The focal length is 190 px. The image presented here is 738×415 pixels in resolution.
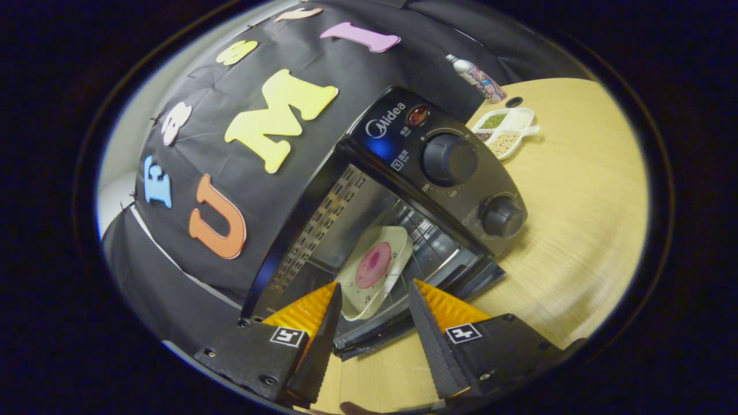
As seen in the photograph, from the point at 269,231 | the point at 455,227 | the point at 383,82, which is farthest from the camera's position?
the point at 269,231

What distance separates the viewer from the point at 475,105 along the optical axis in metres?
0.468

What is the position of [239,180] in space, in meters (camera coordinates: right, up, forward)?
(-0.436, 0.119, 0.500)

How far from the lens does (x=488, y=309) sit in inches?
5.43

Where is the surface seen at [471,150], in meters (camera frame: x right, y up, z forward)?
(0.061, 0.041, 0.093)

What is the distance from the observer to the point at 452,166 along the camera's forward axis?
0.096 meters

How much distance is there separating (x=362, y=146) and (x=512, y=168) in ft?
0.814

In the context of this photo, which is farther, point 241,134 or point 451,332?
point 241,134

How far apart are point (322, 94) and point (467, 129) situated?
52.6 cm

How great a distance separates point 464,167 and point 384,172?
4.9 cm

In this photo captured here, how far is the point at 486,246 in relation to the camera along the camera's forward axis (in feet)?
0.469

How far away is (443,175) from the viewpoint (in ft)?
0.337

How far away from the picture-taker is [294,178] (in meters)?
0.515

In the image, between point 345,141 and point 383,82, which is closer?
point 345,141

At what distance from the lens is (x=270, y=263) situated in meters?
0.138

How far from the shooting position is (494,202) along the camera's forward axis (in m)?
0.124

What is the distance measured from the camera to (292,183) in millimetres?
518

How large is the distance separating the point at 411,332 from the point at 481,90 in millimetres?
589

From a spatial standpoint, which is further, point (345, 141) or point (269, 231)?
point (269, 231)

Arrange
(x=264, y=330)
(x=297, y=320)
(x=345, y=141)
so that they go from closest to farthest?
(x=264, y=330), (x=297, y=320), (x=345, y=141)

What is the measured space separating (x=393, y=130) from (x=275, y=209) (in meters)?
0.542

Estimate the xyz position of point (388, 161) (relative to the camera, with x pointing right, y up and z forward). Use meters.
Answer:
(0.011, 0.034, 0.107)

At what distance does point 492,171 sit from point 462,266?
113 mm
